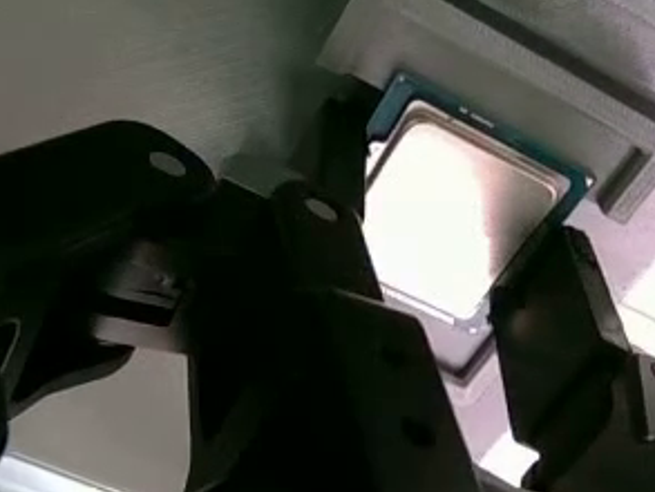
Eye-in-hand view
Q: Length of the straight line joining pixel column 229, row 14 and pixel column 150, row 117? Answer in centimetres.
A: 2.3 cm
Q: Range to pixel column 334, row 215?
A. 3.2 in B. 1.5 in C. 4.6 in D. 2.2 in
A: C.
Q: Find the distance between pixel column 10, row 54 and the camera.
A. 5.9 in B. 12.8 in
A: A.
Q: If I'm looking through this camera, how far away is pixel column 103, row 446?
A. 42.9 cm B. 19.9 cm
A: B.
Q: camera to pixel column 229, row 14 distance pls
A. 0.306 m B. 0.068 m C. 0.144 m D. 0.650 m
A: C.
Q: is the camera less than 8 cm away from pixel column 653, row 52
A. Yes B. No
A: B.
